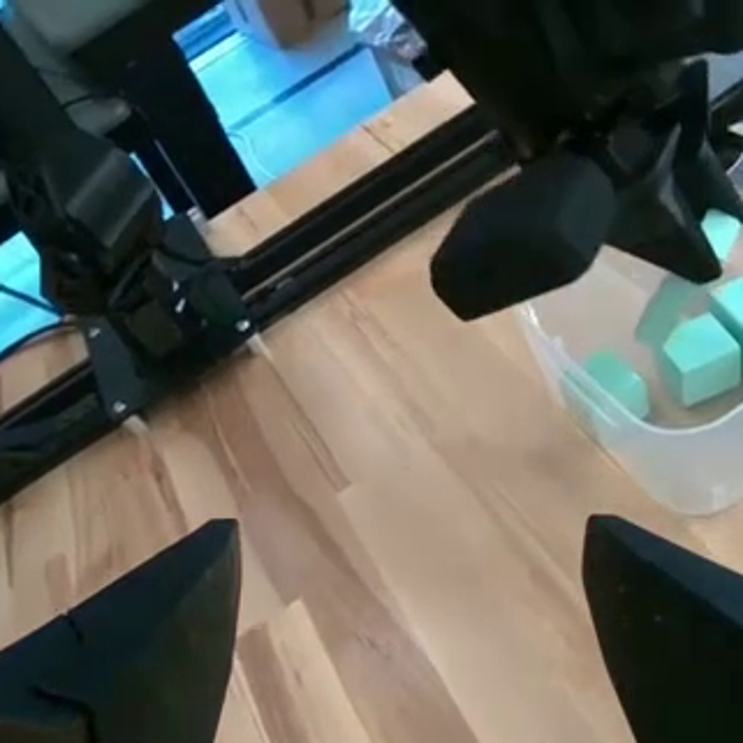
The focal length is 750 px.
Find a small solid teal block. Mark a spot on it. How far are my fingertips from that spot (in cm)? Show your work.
Where the fingertips would meet: pixel (421, 545), depth ≈ 10.9 cm
Small solid teal block: pixel (697, 355), depth ≈ 36.2 cm
Forward = object depth - fingertip depth = 36.2 - 10.9 = 25.3 cm
Right of the fingertips ≈ 15.9 cm
Down from the fingertips ≈ -4.9 cm
Total distance = √(forward² + right² + down²) = √(25.3² + 15.9² + (-4.9)²) = 30.3 cm
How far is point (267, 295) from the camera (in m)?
0.561
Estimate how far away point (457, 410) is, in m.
0.443
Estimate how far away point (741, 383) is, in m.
0.375
